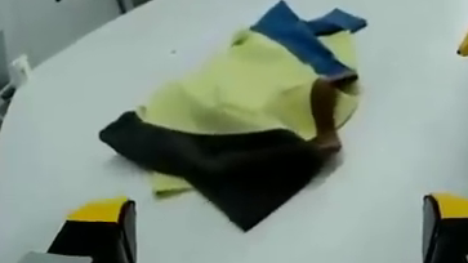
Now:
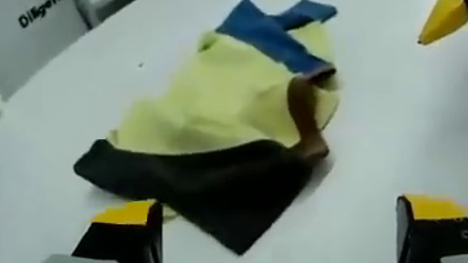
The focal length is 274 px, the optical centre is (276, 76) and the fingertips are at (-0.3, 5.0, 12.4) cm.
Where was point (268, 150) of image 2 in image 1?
[285, 139]
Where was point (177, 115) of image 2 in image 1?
[206, 99]
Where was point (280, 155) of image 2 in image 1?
[295, 145]
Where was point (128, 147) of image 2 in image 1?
[155, 122]
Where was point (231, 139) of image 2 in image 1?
[255, 125]
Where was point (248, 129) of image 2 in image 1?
[271, 119]
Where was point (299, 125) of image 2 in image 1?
[318, 122]
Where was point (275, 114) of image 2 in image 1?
[297, 109]
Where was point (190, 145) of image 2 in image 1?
[216, 126]
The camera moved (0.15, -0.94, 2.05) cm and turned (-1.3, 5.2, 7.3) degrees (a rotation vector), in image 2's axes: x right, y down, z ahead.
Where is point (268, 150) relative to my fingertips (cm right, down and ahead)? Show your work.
Match in image 1: (285, 139)
Lens distortion: small
With the camera's turn undone = (285, 139) rotated by (1.3, -5.2, -7.3) degrees = (268, 132)
Parallax in y = 132 - 150 = -18 px
Pixels from centre = 132 - 76 = 56 px
Depth = (focal length * move down - pixels from centre * move ahead) / parallax = (274 * (-0.94) - 56 * 2.05) / (-18) = (-257.56 - 114.8) / (-18) = -372.36 / (-18) = 20.7 cm
Right of the camera = (x - centre x) * depth / focal length = (268 - 276) * 20.7 / 274 = -0.6 cm
Down from the camera = (y - centre y) * depth / focal length = (150 - 76) * 20.7 / 274 = 5.6 cm
Offset = (right, down, depth) - fingertips = (-0.6, 5.6, 20.7) - (-0.3, 5.0, 12.4) = (-0.3, 0.6, 8.3) cm
Is that point where the fingertips would close? no
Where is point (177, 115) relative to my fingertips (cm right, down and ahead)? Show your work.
Match in image 1: (206, 99)
Lens distortion: too large to triangulate
Depth by eye ~ 25.2 cm
Right of the camera ~ -9.6 cm
Down from the camera ~ 3.8 cm
Offset = (right, down, depth) - fingertips = (-9.6, 3.8, 25.2) - (-0.3, 5.0, 12.4) = (-9.3, -1.2, 12.8) cm
Is that point where the fingertips would close? no
